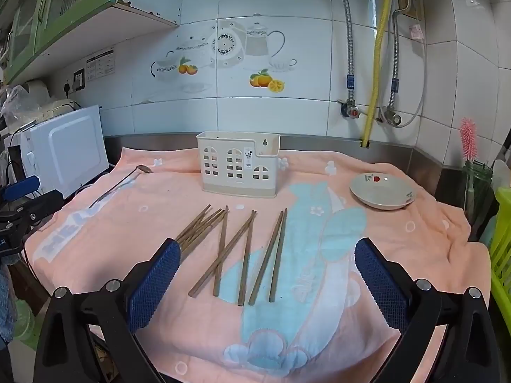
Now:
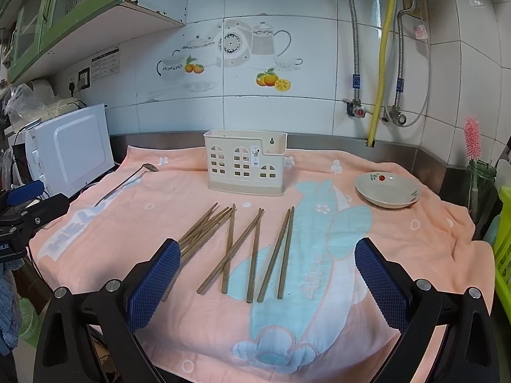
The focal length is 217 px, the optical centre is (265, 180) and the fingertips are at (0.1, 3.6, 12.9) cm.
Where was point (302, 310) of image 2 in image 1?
[294, 314]
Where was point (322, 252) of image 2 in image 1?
[315, 255]
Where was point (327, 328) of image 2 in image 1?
[319, 332]
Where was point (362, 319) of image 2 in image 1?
[355, 323]
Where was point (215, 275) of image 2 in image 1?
[207, 278]
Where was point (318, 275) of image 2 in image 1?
[310, 279]
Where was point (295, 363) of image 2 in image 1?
[287, 367]
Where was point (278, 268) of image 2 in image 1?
[270, 271]
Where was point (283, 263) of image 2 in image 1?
[275, 266]
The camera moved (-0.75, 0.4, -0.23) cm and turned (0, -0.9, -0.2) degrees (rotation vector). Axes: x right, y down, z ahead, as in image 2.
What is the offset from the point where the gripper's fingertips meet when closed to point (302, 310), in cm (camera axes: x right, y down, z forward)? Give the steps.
Match in image 1: (294, 314)
Lens distortion: too large to triangulate
Estimated depth ≈ 24.6 cm
Right of the camera ≈ 4.9 cm
Down from the camera ≈ 17.3 cm
From the fingertips = (right, down, depth) − fingertips = (4.9, 17.3, 24.6) − (0.1, 3.6, 12.9) = (4.8, 13.7, 11.7) cm
Is that point where the fingertips would close? no
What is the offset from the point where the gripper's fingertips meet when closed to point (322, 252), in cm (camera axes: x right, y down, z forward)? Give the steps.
Match in image 1: (315, 255)
Lens distortion: small
Without the rotation = (315, 255) rotated by (0, 0.9, 0.2) degrees = (318, 255)
Shift in x = 318 − 322 = -4 px, too small to triangulate
Estimated depth ≈ 34.8 cm
Right of the camera ≈ 9.7 cm
Down from the camera ≈ 12.4 cm
From the fingertips = (right, down, depth) − fingertips = (9.7, 12.4, 34.8) − (0.1, 3.6, 12.9) = (9.6, 8.8, 21.9) cm
Is that point where the fingertips would close? no
